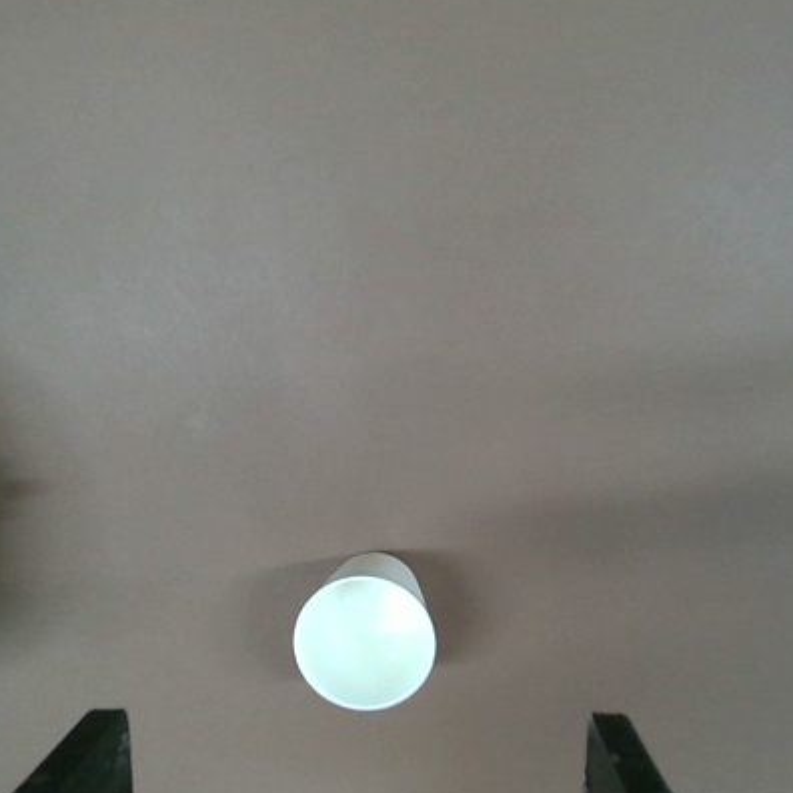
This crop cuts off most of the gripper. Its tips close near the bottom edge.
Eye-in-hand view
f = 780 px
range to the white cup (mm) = 418
